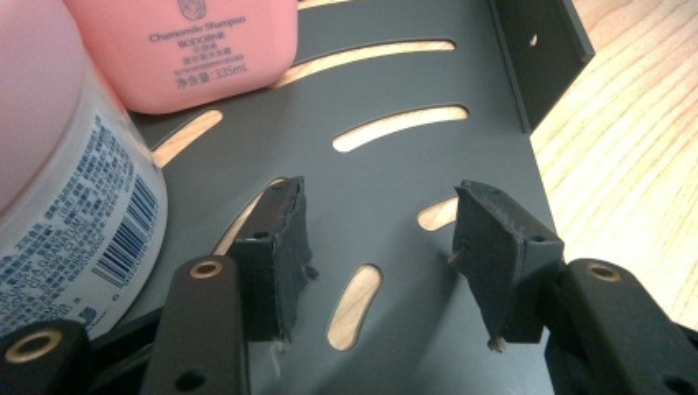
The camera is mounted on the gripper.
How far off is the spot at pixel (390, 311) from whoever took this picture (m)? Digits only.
0.102
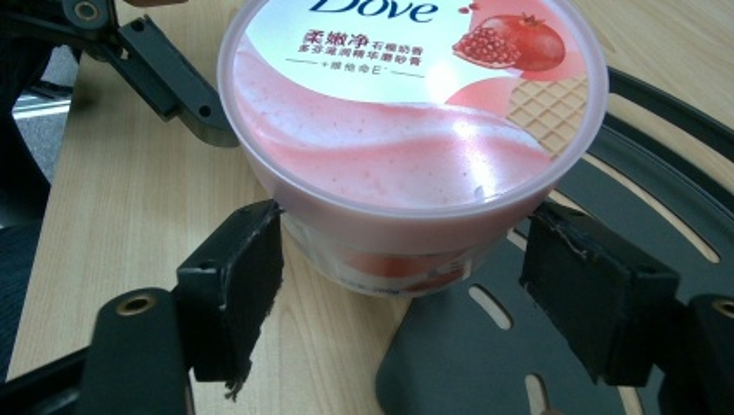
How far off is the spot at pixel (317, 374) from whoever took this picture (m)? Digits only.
0.168
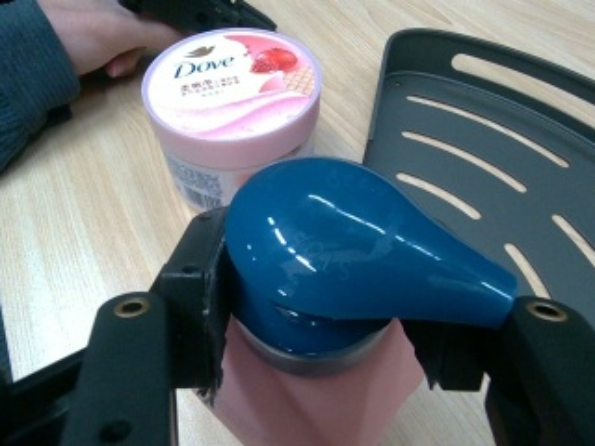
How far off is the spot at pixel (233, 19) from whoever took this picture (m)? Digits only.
0.286
